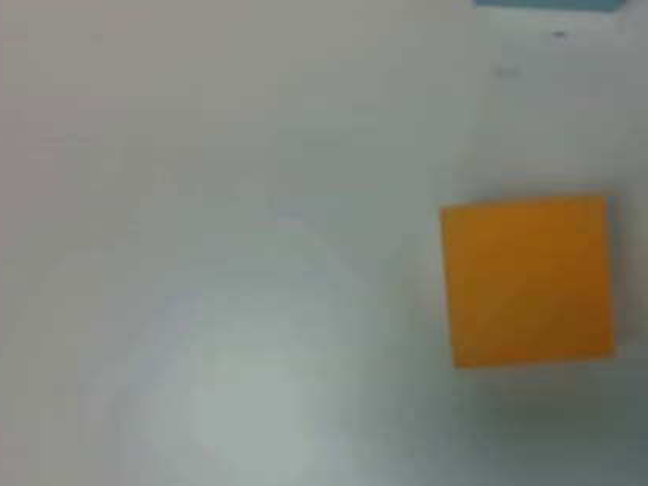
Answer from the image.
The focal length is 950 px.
Would a 2 cm slot accommodate the orange cube widthwise? Yes or no?
Answer: No.
